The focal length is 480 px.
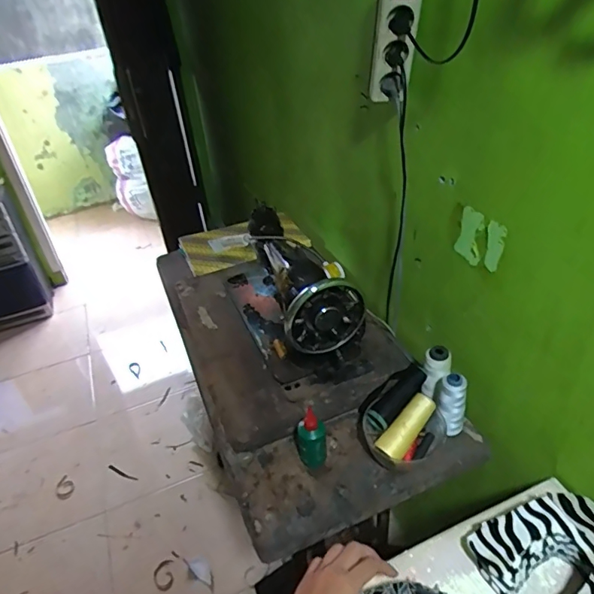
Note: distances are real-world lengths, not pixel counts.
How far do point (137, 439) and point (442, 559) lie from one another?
1.36 metres

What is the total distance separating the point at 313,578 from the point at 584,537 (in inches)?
12.72

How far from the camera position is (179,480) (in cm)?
157.6

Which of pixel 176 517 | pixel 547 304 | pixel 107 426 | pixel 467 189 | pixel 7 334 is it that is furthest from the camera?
pixel 7 334

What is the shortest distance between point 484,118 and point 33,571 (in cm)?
161.8

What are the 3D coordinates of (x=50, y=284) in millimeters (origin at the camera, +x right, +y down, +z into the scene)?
(-1211, -61, 2377)

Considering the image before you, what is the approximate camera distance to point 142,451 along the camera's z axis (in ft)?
5.53

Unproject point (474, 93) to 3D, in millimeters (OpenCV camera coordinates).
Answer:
(229, -263, 625)

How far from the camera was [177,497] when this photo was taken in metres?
1.53

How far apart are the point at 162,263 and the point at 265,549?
784 millimetres

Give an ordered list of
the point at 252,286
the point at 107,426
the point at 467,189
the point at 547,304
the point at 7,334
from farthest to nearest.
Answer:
the point at 7,334 > the point at 107,426 > the point at 252,286 > the point at 467,189 > the point at 547,304

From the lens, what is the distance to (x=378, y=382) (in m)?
0.85

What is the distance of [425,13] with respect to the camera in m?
0.63

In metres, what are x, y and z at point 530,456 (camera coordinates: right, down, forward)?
(0.354, 0.242, 0.732)

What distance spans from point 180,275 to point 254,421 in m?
0.49

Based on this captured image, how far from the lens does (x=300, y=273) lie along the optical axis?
2.631ft

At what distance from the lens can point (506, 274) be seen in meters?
0.67

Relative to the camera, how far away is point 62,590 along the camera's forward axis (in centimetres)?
134.6

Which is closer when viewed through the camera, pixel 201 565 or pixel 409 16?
pixel 409 16

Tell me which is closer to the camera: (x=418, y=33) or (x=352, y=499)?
(x=418, y=33)

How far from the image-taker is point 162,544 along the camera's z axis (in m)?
1.42

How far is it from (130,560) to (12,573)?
1.096ft

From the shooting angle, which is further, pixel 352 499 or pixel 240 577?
pixel 240 577
